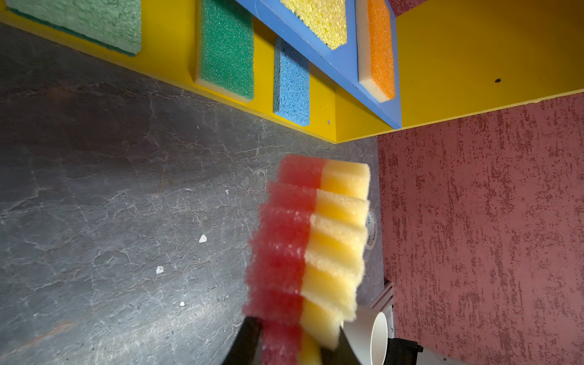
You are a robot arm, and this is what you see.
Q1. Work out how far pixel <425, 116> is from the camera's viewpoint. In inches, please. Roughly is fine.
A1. about 14 inches

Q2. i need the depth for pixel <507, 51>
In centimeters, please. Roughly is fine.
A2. about 29 centimeters

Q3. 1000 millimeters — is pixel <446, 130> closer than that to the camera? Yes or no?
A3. yes

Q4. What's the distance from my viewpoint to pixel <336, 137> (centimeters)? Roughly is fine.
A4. about 46 centimeters

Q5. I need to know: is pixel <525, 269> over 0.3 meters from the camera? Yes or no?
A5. yes

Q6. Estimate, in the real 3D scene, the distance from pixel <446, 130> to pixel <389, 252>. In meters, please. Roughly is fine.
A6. about 0.41 meters

